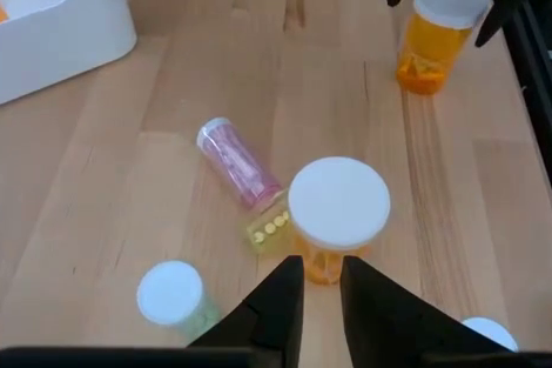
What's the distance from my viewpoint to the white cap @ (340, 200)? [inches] About 6.6in.
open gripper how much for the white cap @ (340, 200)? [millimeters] About 44mm.
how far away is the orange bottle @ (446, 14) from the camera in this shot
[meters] About 0.232m.
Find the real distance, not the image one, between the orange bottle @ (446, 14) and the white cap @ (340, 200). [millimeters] About 152mm.
